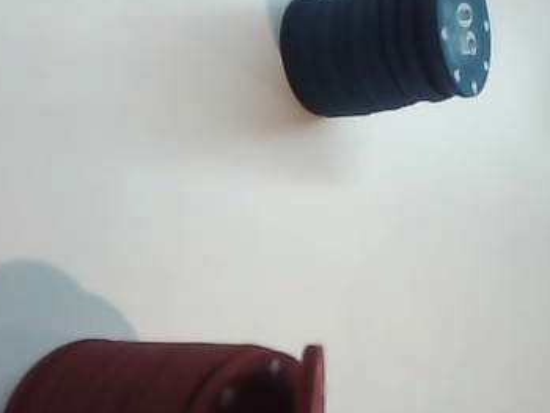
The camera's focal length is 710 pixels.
Query: How far is the spot at (285, 16) from me, looking through this camera in mm? Tell me briefly.
Result: Close to 220 millimetres.
Query: I'm wondering how far the spot at (10, 314) is from the spot at (134, 11). I need it in mm. Tell me briefly.
Result: That's roughly 75 millimetres.
Query: At what distance from the camera does the spot at (10, 314) appear in mm? Tell me briefly.
Result: Maybe 146 millimetres.
Query: If I'm looking through this camera, how far away is the spot at (134, 11) in mm? Tell me briefly.
Result: Approximately 175 millimetres.
